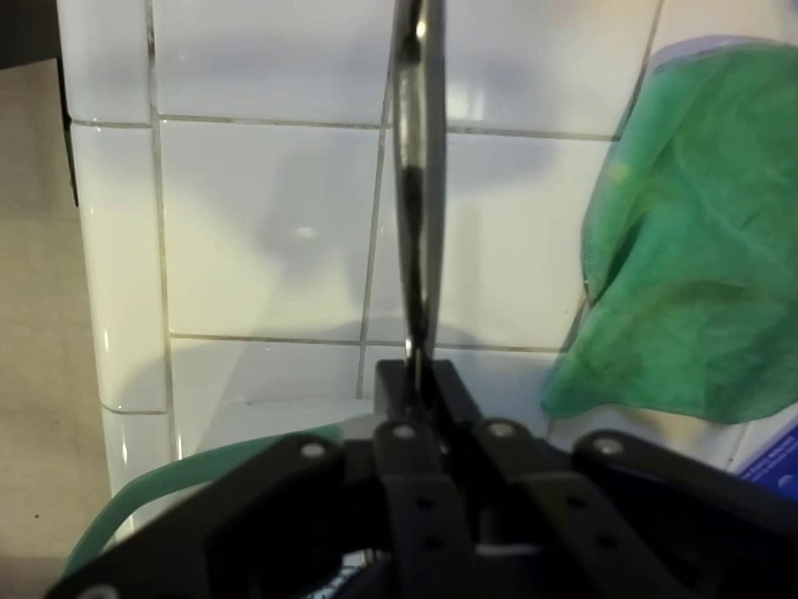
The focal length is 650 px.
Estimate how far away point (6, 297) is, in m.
1.377
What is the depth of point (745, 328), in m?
0.332
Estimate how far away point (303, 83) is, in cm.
28.9
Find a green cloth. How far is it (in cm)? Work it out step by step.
Position in the image: (725, 250)
Opposite edges: (686, 415), (774, 42)
Size in the image = √((774 - 686)² + (415 - 42)²) = 383 px
Physical size ≈ 18.2 cm
Depth = focal length · physical size / size in the image = 650 · 18.2 / 383 = 30.9 cm
